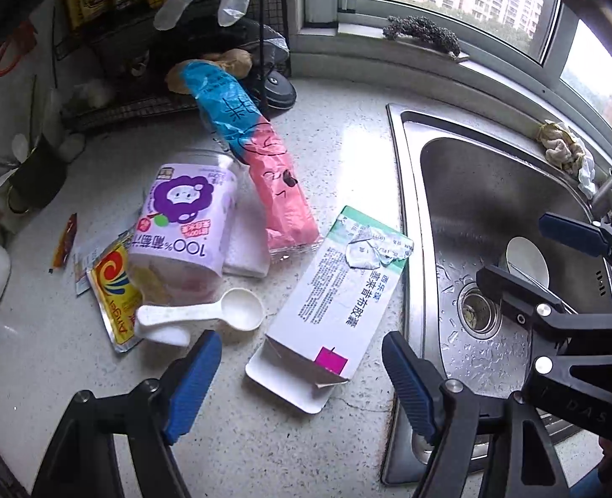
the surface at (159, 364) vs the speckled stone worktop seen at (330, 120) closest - the surface at (159, 364)
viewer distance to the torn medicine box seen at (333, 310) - 0.145 m
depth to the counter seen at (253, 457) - 0.120 m
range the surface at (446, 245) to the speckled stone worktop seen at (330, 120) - 0.298 m
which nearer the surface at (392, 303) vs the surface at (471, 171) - the surface at (392, 303)
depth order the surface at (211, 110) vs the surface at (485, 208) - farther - the surface at (485, 208)
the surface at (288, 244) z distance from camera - 0.170 m
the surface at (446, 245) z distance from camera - 0.413 m
